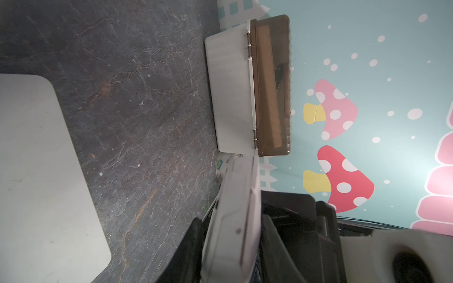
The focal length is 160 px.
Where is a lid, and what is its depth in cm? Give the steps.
Position in the image: (269, 31)
Opposite edges: (254, 86), (289, 85)
Span in pixels = √((289 - 254)² + (86 - 85)²) = 35 px
Actual span ≈ 8.7 cm
Distance from the camera = focal length · actual span / span in pixels = 160 · 8.7 / 35 = 39.8 cm
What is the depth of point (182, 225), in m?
0.347
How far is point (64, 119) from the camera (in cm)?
16.6
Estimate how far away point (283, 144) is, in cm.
42.2
